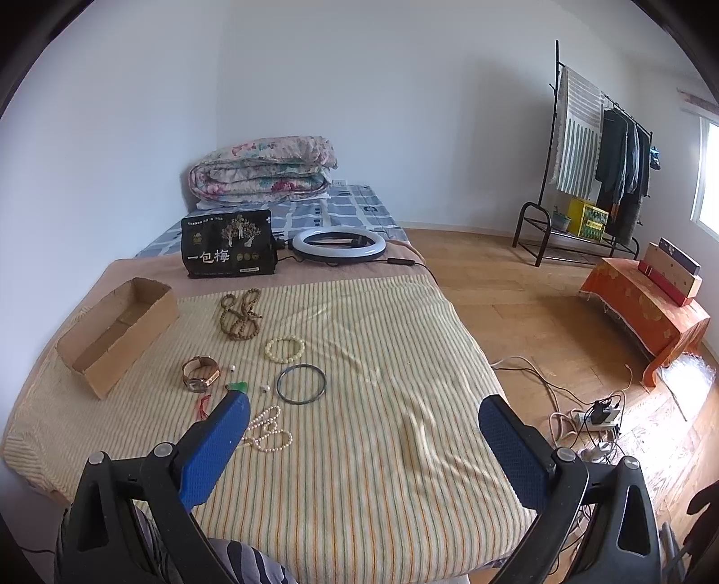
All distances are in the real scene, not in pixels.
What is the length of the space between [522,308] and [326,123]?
1536mm

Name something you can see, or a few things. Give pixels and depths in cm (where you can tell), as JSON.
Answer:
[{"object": "power strip", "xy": [592, 425]}, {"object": "brown bead necklace", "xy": [241, 312]}, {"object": "dark bangle", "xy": [301, 384]}, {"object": "pearl necklace", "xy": [270, 431]}, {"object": "wristwatch", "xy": [201, 373], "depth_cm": 36.2}, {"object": "striped cloth", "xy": [360, 427], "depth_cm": 31.6}]

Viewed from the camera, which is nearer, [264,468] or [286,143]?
[264,468]

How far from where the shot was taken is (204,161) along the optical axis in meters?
1.012

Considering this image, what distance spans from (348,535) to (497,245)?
201.3 centimetres

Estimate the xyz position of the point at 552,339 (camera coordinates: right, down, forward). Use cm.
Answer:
(81.3, 11.6, 97.5)

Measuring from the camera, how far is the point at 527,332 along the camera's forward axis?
1.008m

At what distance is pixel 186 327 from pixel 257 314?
14.4 cm

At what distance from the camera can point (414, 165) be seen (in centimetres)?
164.0

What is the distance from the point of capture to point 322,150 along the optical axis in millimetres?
1118

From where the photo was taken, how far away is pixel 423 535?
0.206 metres

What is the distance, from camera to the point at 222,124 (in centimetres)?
129.0

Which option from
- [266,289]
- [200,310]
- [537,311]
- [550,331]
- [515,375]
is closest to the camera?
[200,310]

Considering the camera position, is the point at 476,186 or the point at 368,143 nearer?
the point at 368,143

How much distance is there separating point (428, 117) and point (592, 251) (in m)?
1.981

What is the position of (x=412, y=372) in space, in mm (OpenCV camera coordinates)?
(74, 89, 396)

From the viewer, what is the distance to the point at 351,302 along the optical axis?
52.7cm

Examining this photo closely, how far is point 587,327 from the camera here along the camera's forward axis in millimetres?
1046
